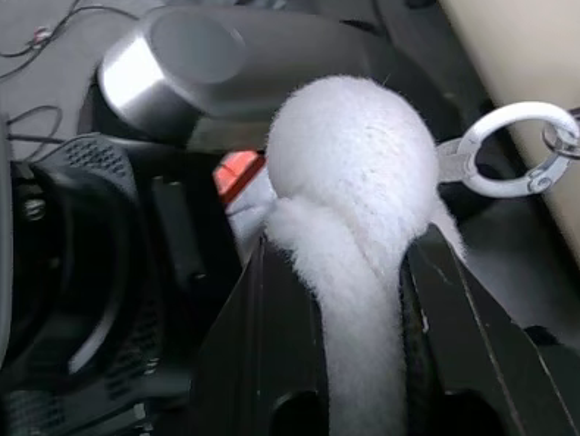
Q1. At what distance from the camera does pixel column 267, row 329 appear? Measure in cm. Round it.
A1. 7 cm

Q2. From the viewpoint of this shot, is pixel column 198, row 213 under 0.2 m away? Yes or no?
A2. No

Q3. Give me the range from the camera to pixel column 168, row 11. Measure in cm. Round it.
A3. 33 cm

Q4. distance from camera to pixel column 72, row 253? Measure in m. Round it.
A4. 0.21 m

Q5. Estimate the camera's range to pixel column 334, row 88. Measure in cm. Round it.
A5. 9 cm

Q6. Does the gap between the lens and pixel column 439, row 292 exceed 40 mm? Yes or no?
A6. Yes

